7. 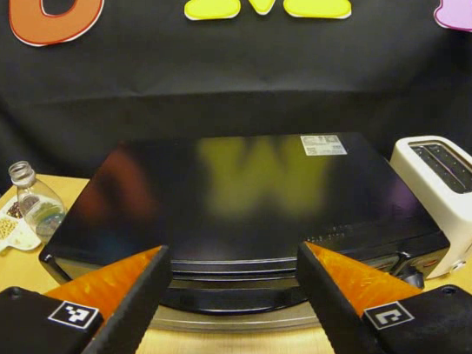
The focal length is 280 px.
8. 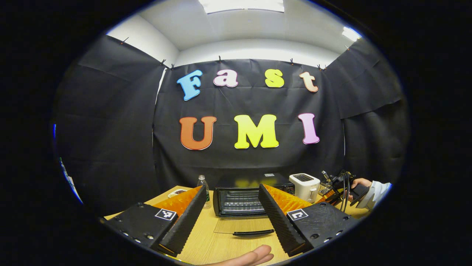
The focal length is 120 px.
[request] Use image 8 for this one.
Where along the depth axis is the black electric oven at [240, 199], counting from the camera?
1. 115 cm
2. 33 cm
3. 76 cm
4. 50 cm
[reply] 4
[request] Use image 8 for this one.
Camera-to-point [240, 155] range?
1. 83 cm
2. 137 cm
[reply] 1
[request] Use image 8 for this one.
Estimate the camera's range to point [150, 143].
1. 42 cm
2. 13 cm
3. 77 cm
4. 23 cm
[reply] 3
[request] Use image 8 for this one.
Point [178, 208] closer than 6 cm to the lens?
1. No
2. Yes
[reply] 1
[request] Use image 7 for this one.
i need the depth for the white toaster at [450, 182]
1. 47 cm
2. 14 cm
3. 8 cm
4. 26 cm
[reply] 4
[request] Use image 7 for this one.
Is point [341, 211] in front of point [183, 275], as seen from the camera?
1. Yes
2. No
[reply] 2
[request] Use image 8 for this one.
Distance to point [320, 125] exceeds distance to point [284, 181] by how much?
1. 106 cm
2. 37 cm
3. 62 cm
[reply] 2
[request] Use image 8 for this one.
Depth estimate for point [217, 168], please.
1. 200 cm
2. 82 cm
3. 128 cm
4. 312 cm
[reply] 2
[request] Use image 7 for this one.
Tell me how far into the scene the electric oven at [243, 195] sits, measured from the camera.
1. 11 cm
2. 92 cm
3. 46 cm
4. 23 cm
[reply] 4
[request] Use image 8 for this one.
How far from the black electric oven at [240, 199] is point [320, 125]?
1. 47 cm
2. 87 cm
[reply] 2
